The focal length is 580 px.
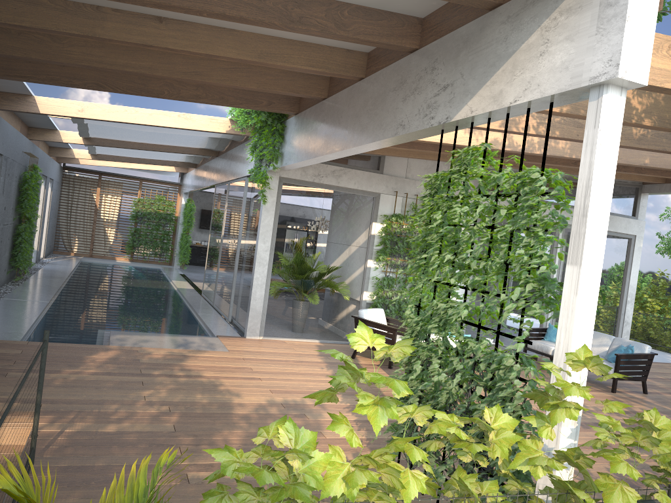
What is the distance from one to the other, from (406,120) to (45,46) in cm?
378

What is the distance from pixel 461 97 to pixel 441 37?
0.72 metres

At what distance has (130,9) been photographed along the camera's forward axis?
5.02 m

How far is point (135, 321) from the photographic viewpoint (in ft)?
32.8

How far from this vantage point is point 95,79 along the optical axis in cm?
710

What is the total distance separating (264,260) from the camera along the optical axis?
30.7ft

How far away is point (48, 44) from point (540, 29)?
485cm

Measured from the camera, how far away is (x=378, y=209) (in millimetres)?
10024

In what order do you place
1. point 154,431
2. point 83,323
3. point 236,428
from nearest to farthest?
1. point 154,431
2. point 236,428
3. point 83,323

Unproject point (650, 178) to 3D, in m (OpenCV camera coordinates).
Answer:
(6.22, -1.44, 11.48)

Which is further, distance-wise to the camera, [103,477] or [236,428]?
[236,428]

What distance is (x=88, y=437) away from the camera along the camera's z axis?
449cm

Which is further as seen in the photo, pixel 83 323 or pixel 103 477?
pixel 83 323

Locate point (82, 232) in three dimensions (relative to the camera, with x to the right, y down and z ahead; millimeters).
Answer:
(-9085, -670, 20846)

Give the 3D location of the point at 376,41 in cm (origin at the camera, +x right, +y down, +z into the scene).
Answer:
(33, -169, 469)

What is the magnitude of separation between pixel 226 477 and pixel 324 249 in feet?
19.5

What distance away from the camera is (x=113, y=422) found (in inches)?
192

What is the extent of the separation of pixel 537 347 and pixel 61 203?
17520 millimetres

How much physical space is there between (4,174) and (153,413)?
7225 mm

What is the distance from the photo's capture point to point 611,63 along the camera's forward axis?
283cm

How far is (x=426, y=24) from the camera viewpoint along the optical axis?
475 cm

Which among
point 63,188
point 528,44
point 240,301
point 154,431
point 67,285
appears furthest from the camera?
point 63,188

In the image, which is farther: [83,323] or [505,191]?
[83,323]
